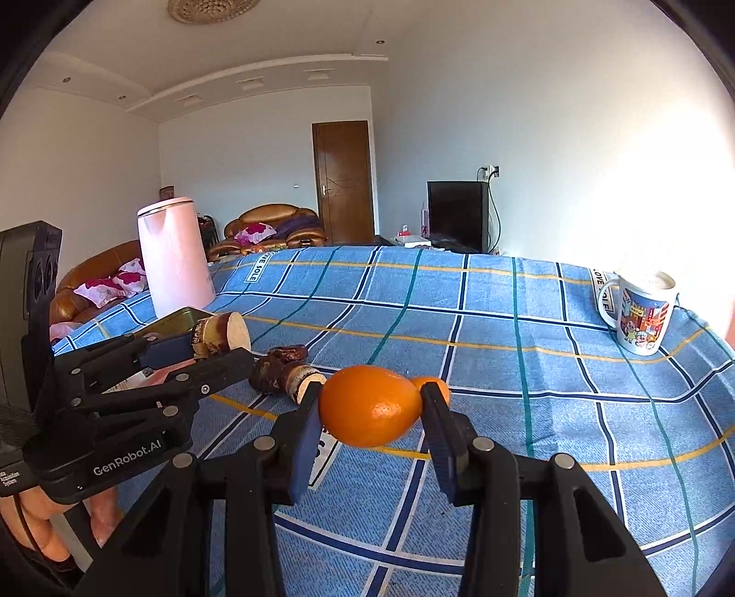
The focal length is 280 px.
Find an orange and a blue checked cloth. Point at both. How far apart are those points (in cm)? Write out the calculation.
Orange: pixel (368, 405), depth ≈ 9.8 cm
Blue checked cloth: pixel (524, 351), depth ≈ 27.7 cm
Offset in the image plane ≈ 17.0 cm
Depth offset = 27.7 - 9.8 = 17.9 cm
Straight-line distance = √(offset in the image plane² + depth offset²) = √(17.0² + 17.9²) = 24.7 cm
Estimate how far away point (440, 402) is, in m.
0.10
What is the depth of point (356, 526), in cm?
13.3
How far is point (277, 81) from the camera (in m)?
2.84
